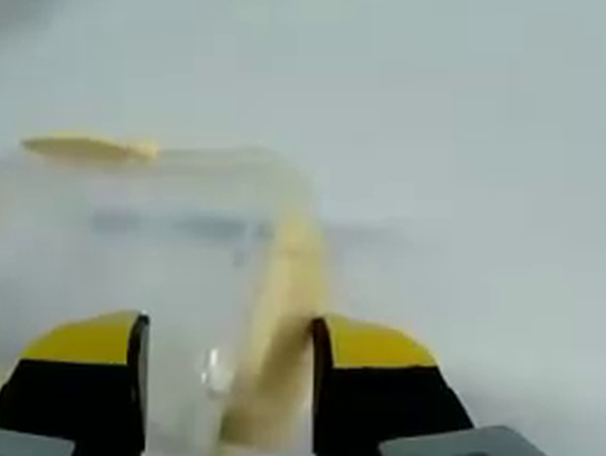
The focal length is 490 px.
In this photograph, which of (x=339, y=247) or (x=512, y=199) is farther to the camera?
(x=339, y=247)

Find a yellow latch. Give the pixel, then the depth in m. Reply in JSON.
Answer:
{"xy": [277, 295], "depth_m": 0.127}

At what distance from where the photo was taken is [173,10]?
0.329m

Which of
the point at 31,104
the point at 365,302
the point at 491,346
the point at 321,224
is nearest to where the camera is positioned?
the point at 491,346

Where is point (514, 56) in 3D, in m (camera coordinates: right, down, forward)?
(0.102, -0.073, 0.204)

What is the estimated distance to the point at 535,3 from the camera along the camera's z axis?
0.687 feet

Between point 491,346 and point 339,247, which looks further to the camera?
point 339,247

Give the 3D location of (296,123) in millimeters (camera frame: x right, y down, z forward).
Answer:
(-3, -52, 238)

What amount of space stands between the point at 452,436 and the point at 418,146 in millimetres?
155

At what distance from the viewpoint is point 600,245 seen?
0.525ft

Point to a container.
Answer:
(118, 240)

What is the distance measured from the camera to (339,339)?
106 millimetres

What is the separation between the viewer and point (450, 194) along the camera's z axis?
19.3 cm

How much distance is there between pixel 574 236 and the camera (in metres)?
0.165

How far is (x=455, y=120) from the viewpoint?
205mm

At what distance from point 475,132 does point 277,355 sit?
0.130 metres

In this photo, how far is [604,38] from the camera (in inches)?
7.36

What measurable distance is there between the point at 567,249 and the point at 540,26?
0.366ft

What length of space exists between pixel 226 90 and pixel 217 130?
28mm
